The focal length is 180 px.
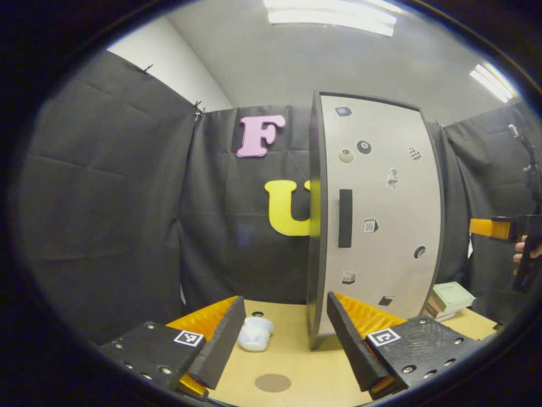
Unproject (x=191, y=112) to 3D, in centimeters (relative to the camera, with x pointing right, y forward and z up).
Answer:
(-57.2, 103.3, 71.7)

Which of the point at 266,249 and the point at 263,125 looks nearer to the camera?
the point at 266,249

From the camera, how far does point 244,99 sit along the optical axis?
2.08 m

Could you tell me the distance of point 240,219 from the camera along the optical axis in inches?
35.01

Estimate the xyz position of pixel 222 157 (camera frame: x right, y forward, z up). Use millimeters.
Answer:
(-278, 972, 296)

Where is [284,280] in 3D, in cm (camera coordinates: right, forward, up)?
(6.2, 82.2, -43.2)

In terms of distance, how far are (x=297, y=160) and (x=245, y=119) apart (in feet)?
1.50

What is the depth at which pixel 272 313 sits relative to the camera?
0.75m

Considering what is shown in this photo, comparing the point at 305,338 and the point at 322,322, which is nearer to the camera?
the point at 322,322

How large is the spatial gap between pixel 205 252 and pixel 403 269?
0.89m

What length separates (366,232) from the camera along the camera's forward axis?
1.238 feet

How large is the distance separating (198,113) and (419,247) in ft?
4.86

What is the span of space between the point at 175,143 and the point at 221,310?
1081mm

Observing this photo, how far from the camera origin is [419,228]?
0.37 meters

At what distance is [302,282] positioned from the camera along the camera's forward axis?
80.6cm

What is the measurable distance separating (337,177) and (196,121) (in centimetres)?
111.8

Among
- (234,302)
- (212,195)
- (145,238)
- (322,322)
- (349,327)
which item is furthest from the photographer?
(212,195)

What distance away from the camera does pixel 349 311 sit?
10.4 centimetres

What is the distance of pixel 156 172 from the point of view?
0.79 meters

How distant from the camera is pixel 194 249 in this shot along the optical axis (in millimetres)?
888

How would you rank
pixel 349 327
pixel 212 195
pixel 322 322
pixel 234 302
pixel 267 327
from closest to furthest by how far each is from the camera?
pixel 349 327, pixel 234 302, pixel 322 322, pixel 267 327, pixel 212 195

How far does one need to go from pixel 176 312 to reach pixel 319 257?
3.028ft
